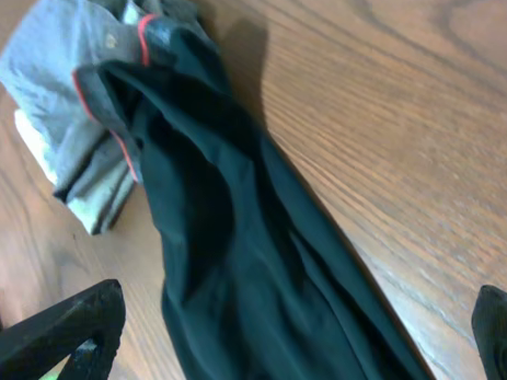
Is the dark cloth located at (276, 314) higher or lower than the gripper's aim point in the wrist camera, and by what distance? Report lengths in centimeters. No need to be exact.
Down 14 centimeters
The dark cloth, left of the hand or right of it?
Left
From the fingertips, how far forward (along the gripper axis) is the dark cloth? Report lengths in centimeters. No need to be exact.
Around 14 centimeters
